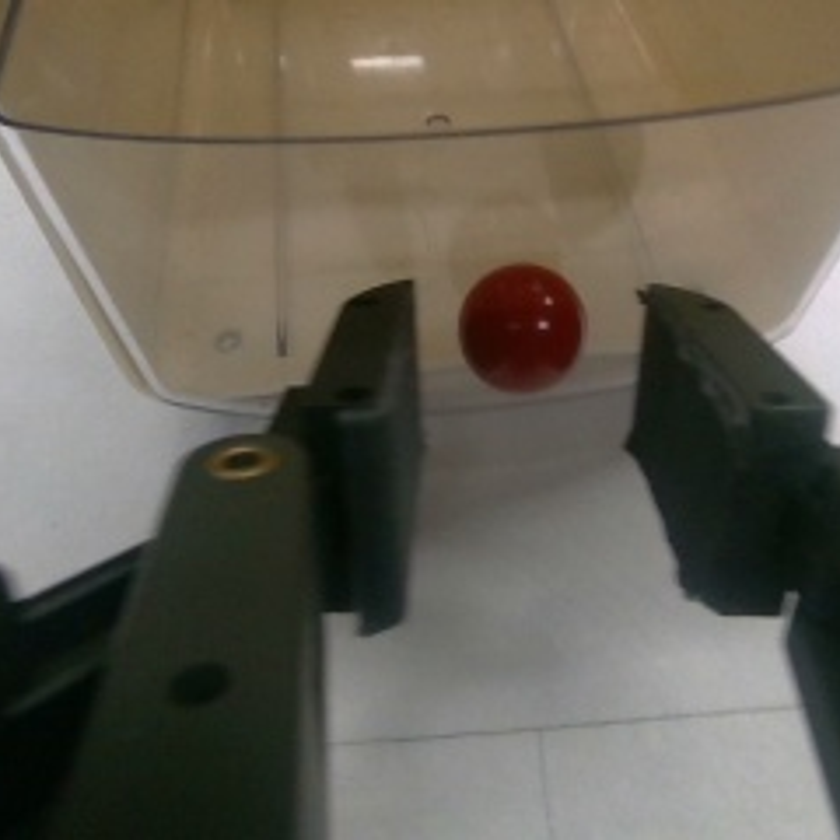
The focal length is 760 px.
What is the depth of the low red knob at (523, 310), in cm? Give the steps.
Real size ≈ 1.7 cm
Edge pixels: (523, 264), (523, 393)
Size in pixels = 393 - 264 = 129 px
Distance from the camera = focal length · real size / size in pixels = 760 · 1.7 / 129 = 10.0 cm
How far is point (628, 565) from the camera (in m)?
0.143
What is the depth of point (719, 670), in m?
0.133
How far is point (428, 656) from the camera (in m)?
0.133
